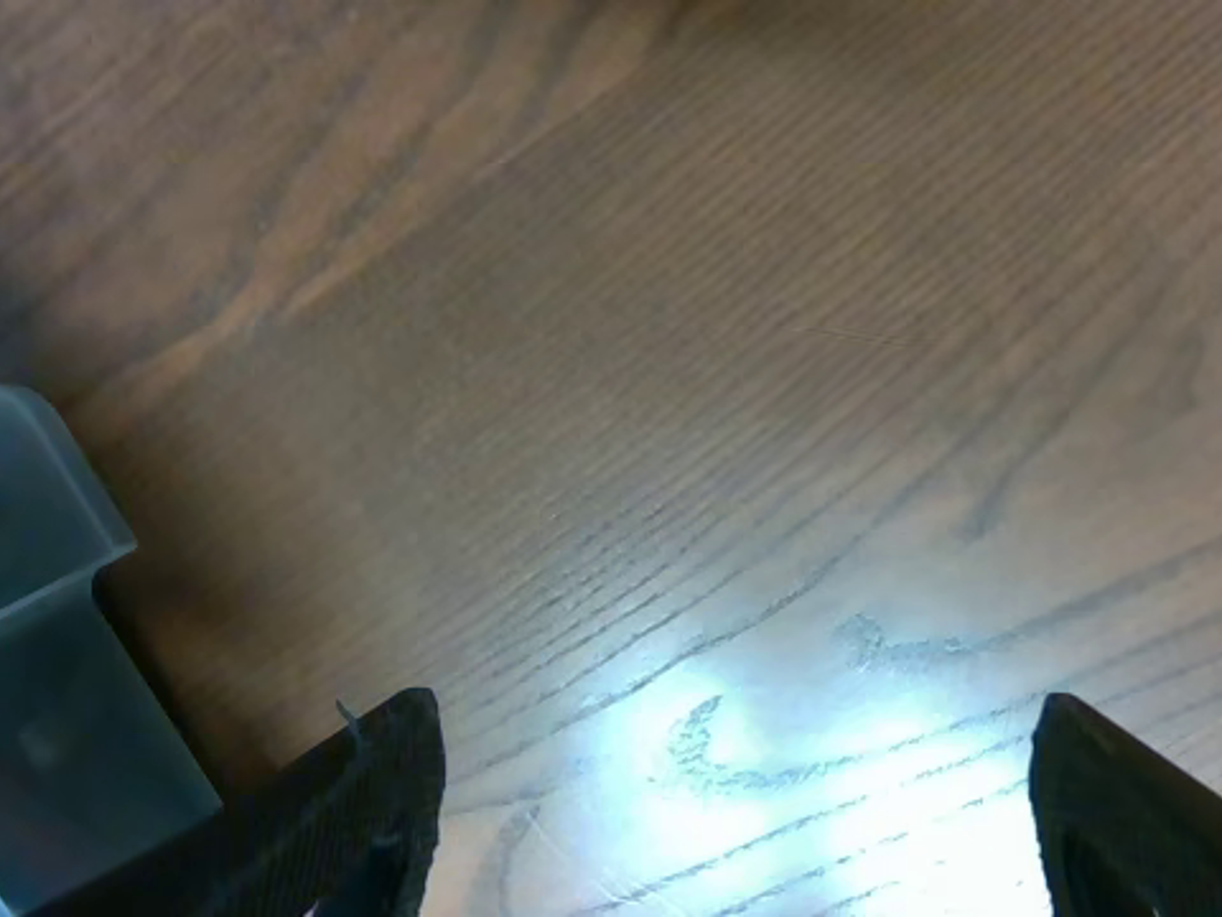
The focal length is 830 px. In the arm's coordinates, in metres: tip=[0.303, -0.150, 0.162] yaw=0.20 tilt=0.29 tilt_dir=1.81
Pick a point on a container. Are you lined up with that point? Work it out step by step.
Container: at (67, 780)
Going straight down, the gripper lands at: (744, 489)
Gap right in the image ≈ -0.198 m
Gap up in the image ≈ -0.082 m
Image right, in the arm's axes = (cos(yaw), sin(yaw)) = (cos(0.20), sin(0.20)) = (0.980, 0.199)
Image up, in the arm's axes = (-sin(yaw), cos(yaw)) = (-0.199, 0.980)
Move = gap right * image right + gap up * image up = -0.198 * (0.980, 0.199) + (-0.082) * (-0.199, 0.980) = (-0.178, -0.120) m
New position = tip + move = (0.303, -0.150) + (-0.178, -0.120) = (0.125, -0.270) m
Length of the move = sqrt((-0.178)^2 + (-0.120)^2) = 0.215 m
Lined up (within 0.02 m)? 0.215 >= 0.02, so no
